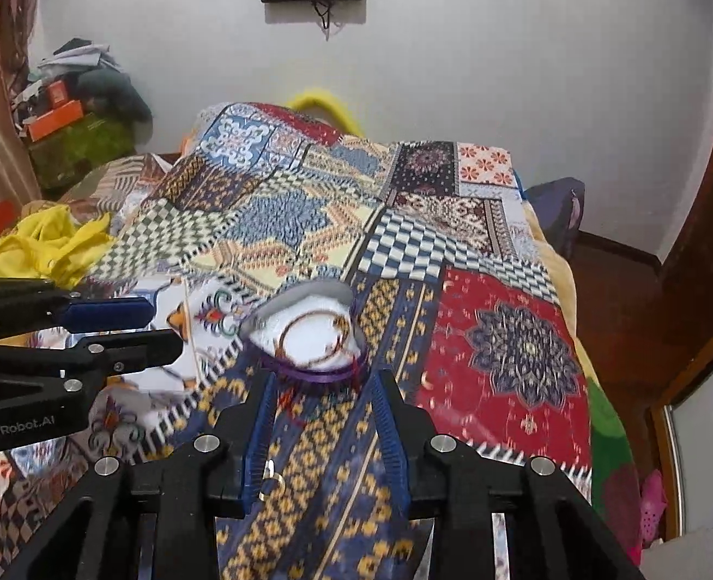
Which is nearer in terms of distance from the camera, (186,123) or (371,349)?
(371,349)

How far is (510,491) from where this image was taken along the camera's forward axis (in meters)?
0.064

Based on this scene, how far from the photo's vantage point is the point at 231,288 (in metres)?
0.301

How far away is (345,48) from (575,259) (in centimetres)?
141.3

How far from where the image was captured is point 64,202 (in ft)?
2.673

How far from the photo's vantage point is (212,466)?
67 millimetres

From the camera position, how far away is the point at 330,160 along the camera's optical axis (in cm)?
59.6

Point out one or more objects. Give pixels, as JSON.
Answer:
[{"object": "bangle", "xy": [314, 334]}, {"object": "small gold ring", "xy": [270, 476]}]

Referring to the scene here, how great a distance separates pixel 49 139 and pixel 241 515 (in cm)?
177.1

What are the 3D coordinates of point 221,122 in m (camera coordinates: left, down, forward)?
(0.271, -0.350, 0.595)

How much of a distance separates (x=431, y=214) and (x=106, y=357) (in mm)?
549

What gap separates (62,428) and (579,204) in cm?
151.2

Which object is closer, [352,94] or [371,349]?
[371,349]

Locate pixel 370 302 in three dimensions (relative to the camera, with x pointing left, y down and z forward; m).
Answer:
(-0.013, 0.012, 0.313)

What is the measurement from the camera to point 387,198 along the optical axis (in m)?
0.592

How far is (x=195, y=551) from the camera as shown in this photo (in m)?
0.042

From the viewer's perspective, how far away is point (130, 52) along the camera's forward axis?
1069mm

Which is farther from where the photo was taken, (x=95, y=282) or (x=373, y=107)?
(x=373, y=107)
